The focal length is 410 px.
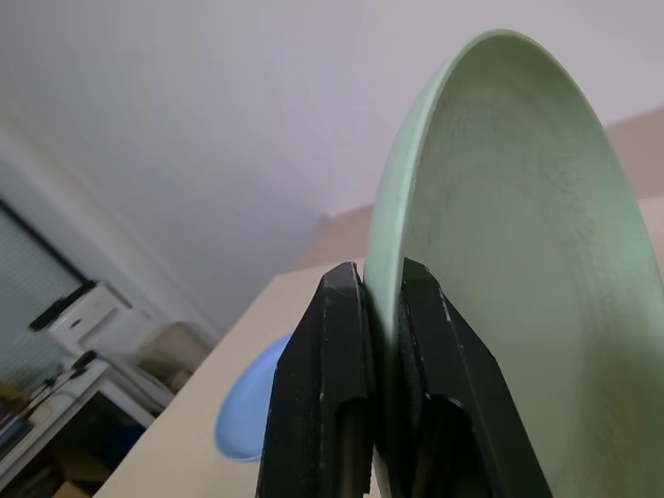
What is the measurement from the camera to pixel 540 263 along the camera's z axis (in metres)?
0.17

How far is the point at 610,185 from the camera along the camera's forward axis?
18.7 centimetres

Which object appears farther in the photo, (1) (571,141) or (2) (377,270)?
(1) (571,141)

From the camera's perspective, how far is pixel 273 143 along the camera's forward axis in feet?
2.86

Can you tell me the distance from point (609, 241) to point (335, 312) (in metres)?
0.18

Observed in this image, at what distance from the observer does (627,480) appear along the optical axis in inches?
5.90

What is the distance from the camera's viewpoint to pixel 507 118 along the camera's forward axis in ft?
0.50

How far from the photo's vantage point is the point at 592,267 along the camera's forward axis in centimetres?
19.1

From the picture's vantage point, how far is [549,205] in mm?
179

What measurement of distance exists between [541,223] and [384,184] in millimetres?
121

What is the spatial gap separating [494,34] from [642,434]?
0.16 m

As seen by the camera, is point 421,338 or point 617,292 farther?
point 617,292

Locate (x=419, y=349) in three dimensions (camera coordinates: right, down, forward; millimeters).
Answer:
(14, 16, 63)

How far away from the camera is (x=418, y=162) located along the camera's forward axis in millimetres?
81

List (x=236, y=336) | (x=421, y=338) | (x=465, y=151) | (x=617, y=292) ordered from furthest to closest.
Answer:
1. (x=236, y=336)
2. (x=617, y=292)
3. (x=465, y=151)
4. (x=421, y=338)

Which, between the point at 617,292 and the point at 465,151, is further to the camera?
the point at 617,292

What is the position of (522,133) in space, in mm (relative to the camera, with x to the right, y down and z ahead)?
(77, -45, 160)

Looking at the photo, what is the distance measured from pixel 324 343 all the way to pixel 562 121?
0.16 meters

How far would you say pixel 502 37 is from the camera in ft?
0.40

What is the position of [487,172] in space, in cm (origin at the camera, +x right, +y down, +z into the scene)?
(5.8, -2.7, 14.9)

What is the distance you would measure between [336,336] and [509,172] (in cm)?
12.6

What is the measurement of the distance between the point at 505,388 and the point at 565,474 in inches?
4.42

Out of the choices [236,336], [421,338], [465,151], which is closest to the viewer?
[421,338]
